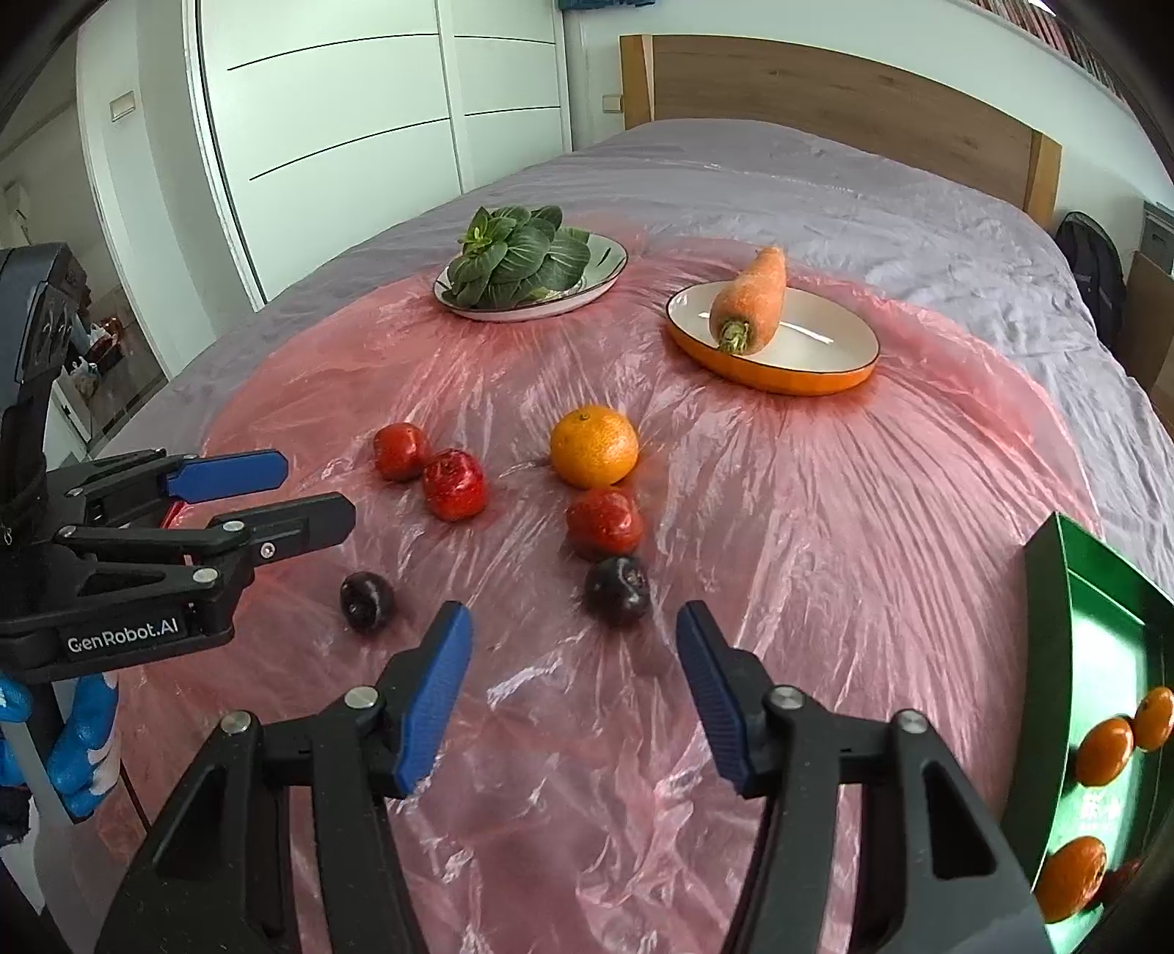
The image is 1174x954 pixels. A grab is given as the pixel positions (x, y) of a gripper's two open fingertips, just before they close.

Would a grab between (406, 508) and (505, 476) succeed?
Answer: Yes

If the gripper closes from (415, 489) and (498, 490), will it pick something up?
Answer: Yes

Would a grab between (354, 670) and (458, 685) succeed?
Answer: No

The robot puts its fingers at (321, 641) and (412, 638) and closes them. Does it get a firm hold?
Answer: No

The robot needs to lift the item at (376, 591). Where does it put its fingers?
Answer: [[327, 605], [415, 607]]

